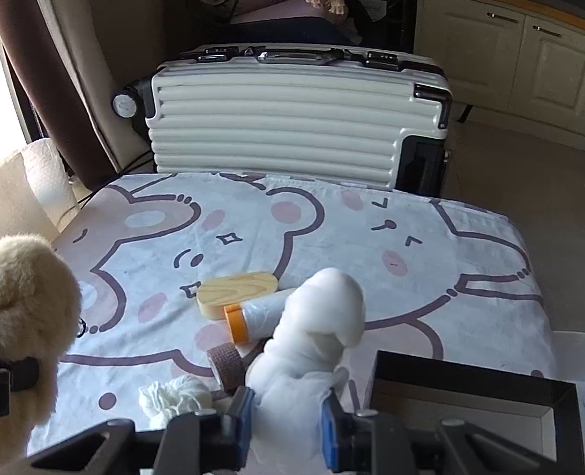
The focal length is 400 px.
Q1. Do you have the black box in sight? (yes/no)
A1. yes

